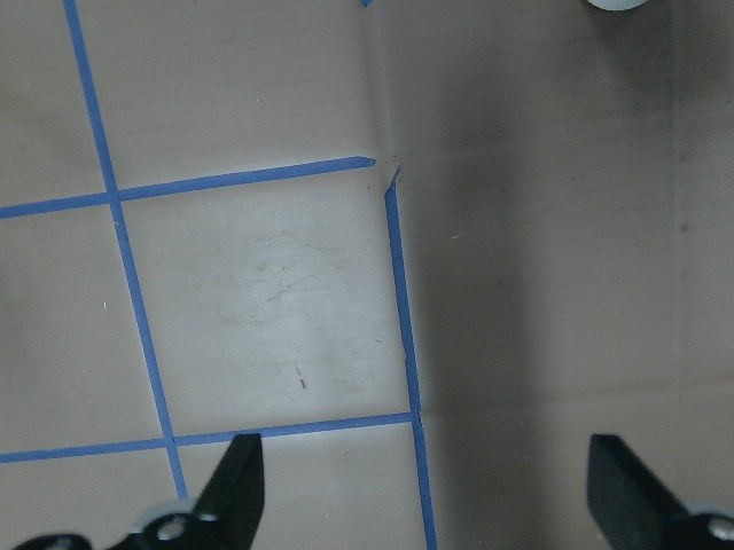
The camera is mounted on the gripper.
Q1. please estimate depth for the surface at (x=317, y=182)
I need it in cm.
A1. 45.7

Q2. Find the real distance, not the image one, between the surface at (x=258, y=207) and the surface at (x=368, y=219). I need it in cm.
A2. 9.7

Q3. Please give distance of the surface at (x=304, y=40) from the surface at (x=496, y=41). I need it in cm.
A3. 15.6

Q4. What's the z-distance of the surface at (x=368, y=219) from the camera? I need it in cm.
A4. 46.2

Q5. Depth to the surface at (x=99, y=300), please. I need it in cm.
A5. 48.5

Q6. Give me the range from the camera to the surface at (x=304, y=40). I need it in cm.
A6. 43.3

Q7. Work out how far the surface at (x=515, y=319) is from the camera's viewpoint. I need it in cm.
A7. 47.5

